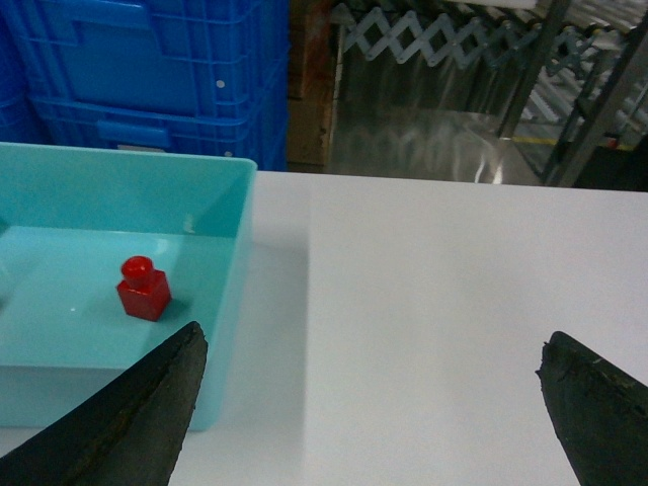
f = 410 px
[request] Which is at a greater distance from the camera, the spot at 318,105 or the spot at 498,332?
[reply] The spot at 318,105.
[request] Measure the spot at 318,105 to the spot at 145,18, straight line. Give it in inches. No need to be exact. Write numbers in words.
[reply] Twenty-two inches.
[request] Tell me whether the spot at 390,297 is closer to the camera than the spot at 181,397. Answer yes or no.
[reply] No.
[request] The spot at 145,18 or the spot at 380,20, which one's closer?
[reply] The spot at 145,18.
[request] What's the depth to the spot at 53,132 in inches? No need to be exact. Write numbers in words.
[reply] Twenty-four inches.
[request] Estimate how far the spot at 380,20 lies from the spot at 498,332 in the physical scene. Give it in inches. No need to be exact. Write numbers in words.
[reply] Forty-eight inches.
